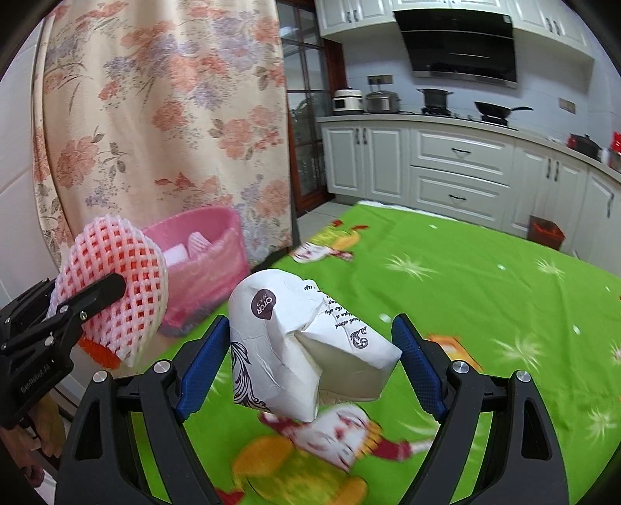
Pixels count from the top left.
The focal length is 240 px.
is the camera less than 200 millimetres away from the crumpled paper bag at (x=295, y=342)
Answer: yes
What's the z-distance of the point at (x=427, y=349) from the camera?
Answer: 82 millimetres
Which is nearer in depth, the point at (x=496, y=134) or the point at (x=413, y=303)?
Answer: the point at (x=413, y=303)
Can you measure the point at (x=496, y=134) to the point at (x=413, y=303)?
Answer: 1485 millimetres
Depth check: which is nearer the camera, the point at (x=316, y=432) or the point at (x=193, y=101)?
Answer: the point at (x=316, y=432)
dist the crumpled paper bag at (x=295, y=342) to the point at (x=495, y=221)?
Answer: 1730 millimetres
